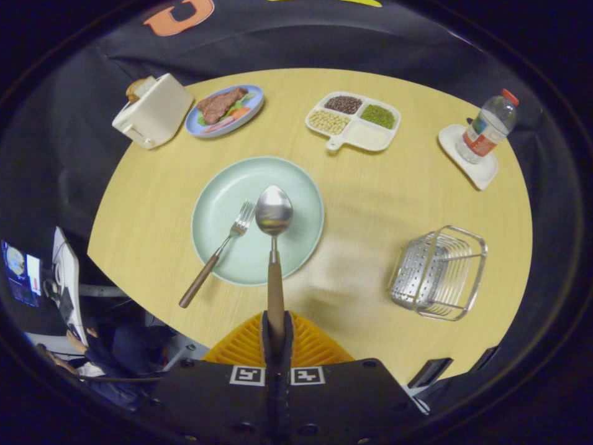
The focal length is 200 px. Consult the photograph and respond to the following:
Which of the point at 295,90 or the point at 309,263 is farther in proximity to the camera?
the point at 295,90

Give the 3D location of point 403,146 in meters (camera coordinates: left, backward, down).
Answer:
(-0.198, -0.302, -0.159)

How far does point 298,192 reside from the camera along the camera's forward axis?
29.4 cm

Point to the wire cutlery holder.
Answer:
[439, 273]

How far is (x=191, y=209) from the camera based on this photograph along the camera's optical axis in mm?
328

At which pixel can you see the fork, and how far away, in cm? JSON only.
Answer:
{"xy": [220, 247], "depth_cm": 27.3}

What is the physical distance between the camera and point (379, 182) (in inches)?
11.34

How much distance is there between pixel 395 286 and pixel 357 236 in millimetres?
95

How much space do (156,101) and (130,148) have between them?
315 mm

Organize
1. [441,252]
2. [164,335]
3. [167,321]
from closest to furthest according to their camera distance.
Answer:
1. [441,252]
2. [167,321]
3. [164,335]

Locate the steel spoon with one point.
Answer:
(274, 213)

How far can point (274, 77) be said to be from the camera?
0.44 metres

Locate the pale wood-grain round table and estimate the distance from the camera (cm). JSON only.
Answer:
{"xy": [378, 204], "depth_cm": 27.8}

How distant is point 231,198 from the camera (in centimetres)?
31.2

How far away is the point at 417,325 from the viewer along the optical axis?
20.9cm

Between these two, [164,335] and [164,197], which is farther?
[164,335]

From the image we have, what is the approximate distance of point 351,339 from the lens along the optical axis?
22.2 cm

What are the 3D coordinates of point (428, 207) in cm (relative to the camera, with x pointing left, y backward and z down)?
(-20.6, -26.2, -2.8)

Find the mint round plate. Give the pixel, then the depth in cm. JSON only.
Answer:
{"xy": [235, 191], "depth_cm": 31.4}

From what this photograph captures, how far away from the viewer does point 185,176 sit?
358 mm

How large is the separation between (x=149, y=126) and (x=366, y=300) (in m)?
0.58

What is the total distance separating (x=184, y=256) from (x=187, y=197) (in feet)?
0.42
